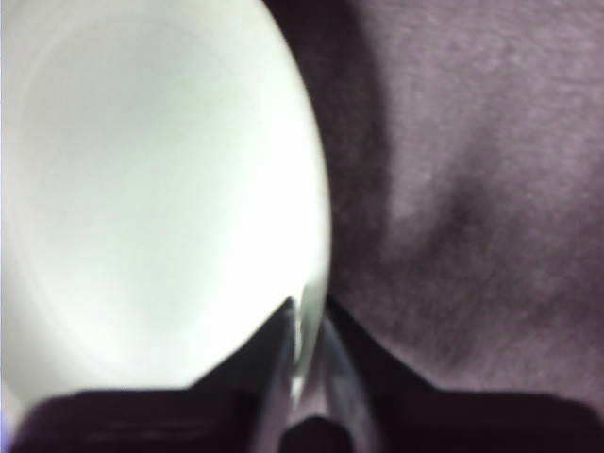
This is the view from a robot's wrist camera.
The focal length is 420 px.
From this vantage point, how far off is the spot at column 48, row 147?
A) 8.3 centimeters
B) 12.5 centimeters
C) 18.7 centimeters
C
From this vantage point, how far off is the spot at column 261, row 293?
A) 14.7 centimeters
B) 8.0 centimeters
A
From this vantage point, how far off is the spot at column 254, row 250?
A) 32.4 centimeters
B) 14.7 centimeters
B
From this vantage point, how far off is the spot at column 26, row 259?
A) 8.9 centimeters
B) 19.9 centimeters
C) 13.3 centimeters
B
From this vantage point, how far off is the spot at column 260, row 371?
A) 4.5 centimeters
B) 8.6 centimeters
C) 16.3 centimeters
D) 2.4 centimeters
B
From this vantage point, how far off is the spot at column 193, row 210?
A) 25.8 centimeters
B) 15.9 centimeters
B
